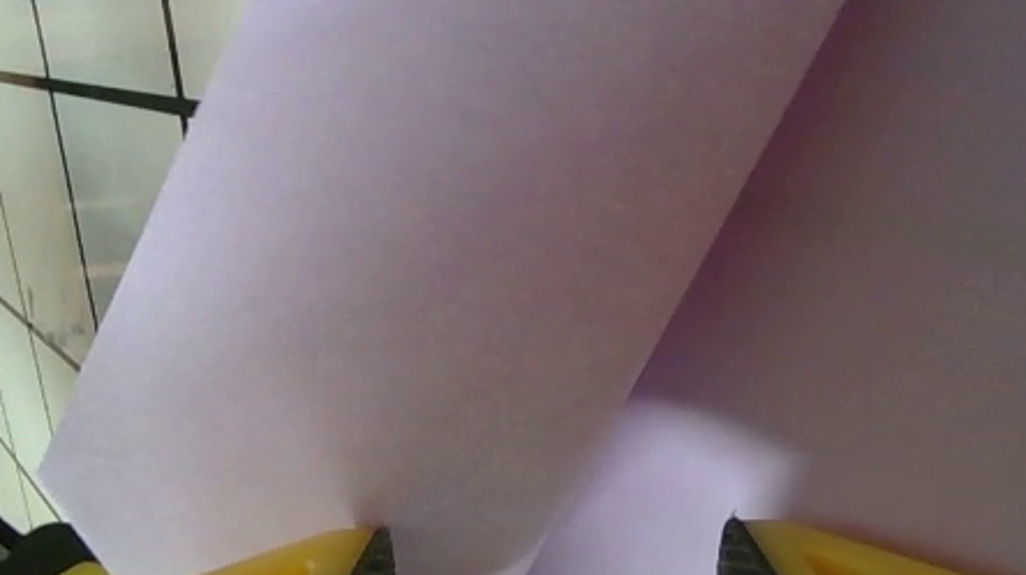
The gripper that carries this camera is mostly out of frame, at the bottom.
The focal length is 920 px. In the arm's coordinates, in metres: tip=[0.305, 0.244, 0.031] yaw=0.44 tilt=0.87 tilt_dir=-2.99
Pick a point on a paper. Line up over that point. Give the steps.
Paper: at (562, 132)
Spot straight below the gripper: (557, 572)
Offset right in the picture ≈ 0.007 m
Offset up in the picture ≈ 0.047 m
Picture right, in the arm's axes = (cos(yaw), sin(yaw)) = (cos(0.44), sin(0.44)) = (0.905, 0.426)
Picture up, in the arm's axes = (-sin(yaw), cos(yaw)) = (-0.426, 0.905)
Move = offset right * picture right + offset up * picture up = 0.007 * (0.905, 0.426) + 0.047 * (-0.426, 0.905) = (-0.014, 0.046) m
Target = tip + move = (0.305, 0.244) + (-0.014, 0.046) = (0.291, 0.290) m
Distance to move = sqrt((-0.014)^2 + 0.046^2) = 0.048 m
Lined up already (within 0.02 m)? 0.048 >= 0.02, so no
